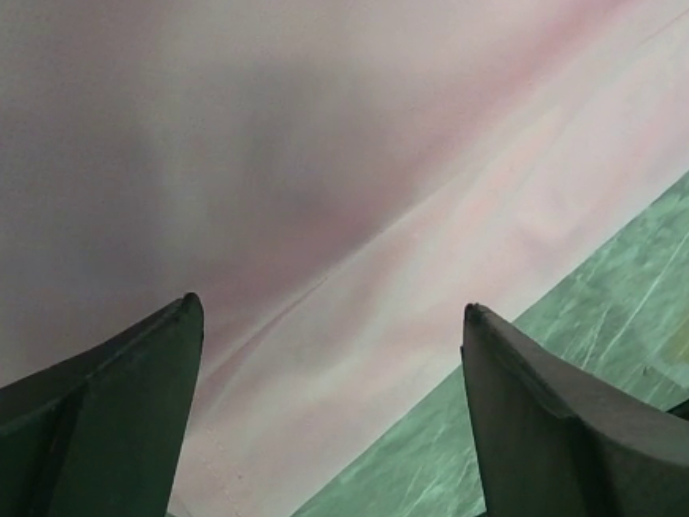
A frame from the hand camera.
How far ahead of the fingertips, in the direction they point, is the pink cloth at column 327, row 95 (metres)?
About 0.051 metres.

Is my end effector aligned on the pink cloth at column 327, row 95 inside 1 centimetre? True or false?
False.

